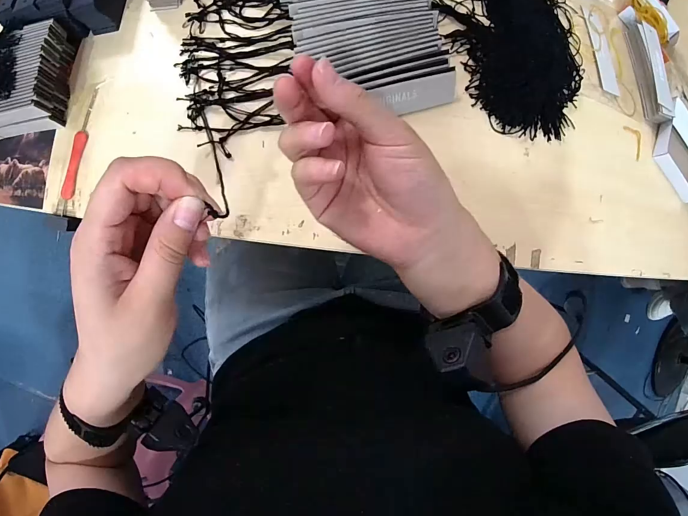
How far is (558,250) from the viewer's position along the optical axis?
1.049 ft

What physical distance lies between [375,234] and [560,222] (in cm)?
23.1

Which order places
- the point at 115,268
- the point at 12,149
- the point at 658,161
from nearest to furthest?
the point at 115,268 < the point at 12,149 < the point at 658,161

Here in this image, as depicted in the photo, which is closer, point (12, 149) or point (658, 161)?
point (12, 149)

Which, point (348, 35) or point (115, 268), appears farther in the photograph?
point (348, 35)

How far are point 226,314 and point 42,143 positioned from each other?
0.961 feet

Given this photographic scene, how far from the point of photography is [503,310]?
228 millimetres

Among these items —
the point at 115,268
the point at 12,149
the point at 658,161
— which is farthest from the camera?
the point at 658,161

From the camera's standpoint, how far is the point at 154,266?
0.490 feet

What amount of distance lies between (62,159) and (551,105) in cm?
48.4

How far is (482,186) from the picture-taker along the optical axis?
306 mm

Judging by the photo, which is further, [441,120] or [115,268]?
[441,120]

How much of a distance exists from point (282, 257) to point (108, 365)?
297 millimetres

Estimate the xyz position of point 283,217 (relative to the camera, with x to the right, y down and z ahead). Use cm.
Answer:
(-4.9, -3.2, 29.2)

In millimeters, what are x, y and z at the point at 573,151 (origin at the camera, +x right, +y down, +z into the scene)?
(241, -102, 318)

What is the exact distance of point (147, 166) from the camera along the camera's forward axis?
0.452 feet

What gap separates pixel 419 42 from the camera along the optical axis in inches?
10.61

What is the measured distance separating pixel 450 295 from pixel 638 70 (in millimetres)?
422

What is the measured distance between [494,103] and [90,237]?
0.33 metres

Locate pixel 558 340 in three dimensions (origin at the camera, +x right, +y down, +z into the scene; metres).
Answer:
(0.188, 0.076, 0.280)

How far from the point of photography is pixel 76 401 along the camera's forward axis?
0.17 meters

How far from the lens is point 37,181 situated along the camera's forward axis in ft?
0.87

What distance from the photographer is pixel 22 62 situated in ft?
0.65
